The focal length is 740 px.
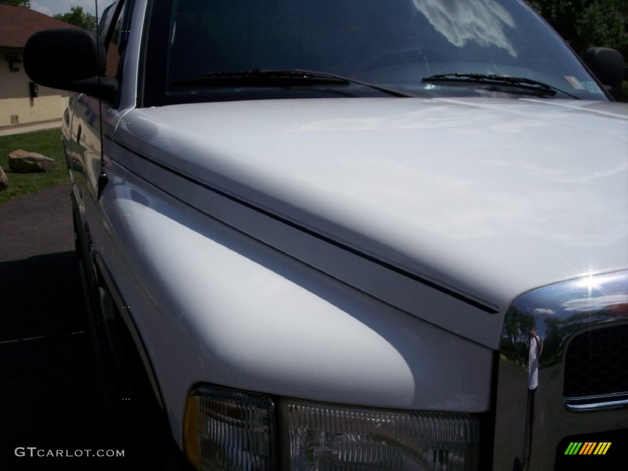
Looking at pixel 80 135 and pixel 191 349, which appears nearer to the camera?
pixel 191 349

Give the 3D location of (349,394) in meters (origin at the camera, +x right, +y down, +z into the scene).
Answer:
(0.06, 0.28, 1.29)

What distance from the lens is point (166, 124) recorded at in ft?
7.24

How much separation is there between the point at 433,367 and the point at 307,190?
510 millimetres

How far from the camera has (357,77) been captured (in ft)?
8.92

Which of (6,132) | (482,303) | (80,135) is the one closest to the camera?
(482,303)

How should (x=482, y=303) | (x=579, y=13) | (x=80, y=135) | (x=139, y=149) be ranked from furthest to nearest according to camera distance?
(x=579, y=13) → (x=80, y=135) → (x=139, y=149) → (x=482, y=303)

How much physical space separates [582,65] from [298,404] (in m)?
2.63

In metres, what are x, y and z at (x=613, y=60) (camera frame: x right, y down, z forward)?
(1.54, -0.90, 3.77)

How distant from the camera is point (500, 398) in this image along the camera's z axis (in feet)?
4.13

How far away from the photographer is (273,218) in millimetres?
1663

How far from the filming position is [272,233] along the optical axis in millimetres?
1654

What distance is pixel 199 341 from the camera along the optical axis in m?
1.36

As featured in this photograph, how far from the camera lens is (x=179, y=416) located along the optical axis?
4.65 ft

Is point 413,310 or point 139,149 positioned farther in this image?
point 139,149

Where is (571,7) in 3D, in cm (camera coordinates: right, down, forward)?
(1178, -1044, 3359)

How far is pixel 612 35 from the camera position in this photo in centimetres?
3428

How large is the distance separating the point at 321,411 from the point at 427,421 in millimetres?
188

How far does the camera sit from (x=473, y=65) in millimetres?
2916

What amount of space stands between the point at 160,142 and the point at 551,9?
34.3m

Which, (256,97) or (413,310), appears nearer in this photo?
(413,310)

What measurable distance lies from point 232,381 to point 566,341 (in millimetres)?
580

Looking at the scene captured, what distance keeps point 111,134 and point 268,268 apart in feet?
4.12
